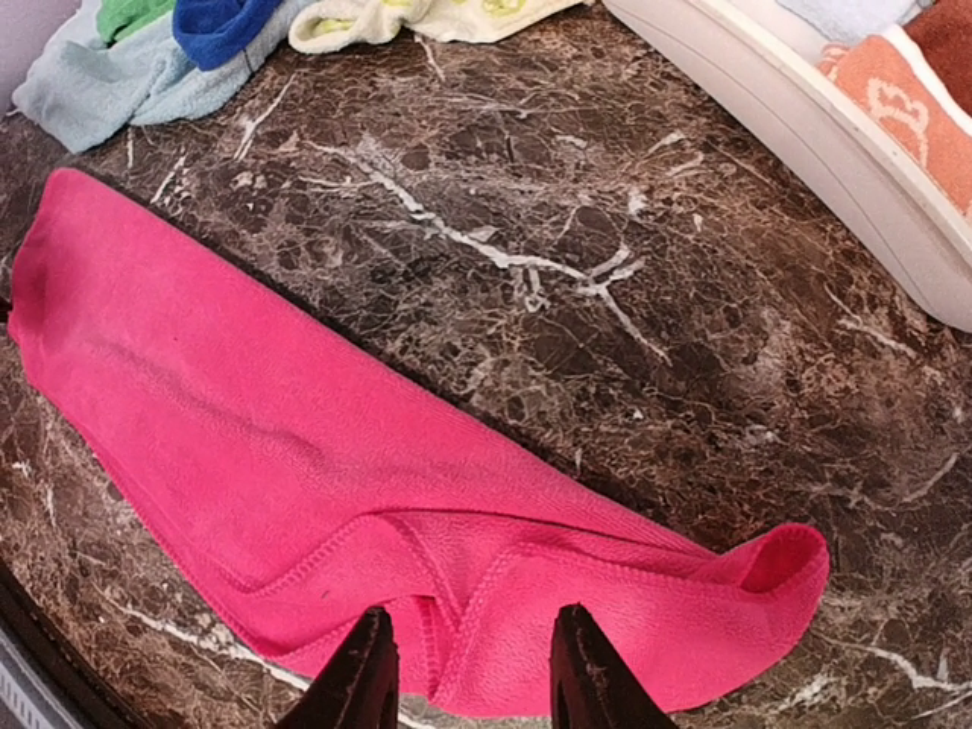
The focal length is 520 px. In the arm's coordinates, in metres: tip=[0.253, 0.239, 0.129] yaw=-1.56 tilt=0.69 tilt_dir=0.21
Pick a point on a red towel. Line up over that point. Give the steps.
Red towel: pixel (312, 489)
Spot straight below the gripper: (516, 562)
Error right in the picture ≈ -0.089 m
Error up in the picture ≈ 0.026 m
Picture right, in the arm's axes = (cos(yaw), sin(yaw)) = (cos(-1.56), sin(-1.56)) = (0.011, -1.000)
Picture up, in the arm's axes = (-sin(yaw), cos(yaw)) = (1.000, 0.011)
Move = error right × picture right + error up × picture up = -0.089 × (0.011, -1.000) + 0.026 × (1.000, 0.011) = (0.025, 0.089) m
Goal = tip + move = (0.253, 0.239) + (0.025, 0.089) = (0.278, 0.328) m
Length of the move = √(0.025² + 0.089²) = 0.092 m
Lined up before moving (within 0.02 m)? 0.092 ≥ 0.02, so no
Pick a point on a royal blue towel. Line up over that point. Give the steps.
Royal blue towel: pixel (214, 31)
Spot straight below the gripper: (516, 562)
Error right in the picture ≈ -0.187 m
Error up in the picture ≈ 0.311 m
Picture right, in the arm's axes = (cos(yaw), sin(yaw)) = (cos(-1.56), sin(-1.56)) = (0.011, -1.000)
Picture up, in the arm's axes = (-sin(yaw), cos(yaw)) = (1.000, 0.011)
Move = error right × picture right + error up × picture up = -0.187 × (0.011, -1.000) + 0.311 × (1.000, 0.011) = (0.309, 0.190) m
Goal = tip + move = (0.253, 0.239) + (0.309, 0.190) = (0.562, 0.429) m
Length of the move = √(0.309² + 0.190²) = 0.363 m
Lined up before moving (within 0.02 m)? 0.363 ≥ 0.02, so no
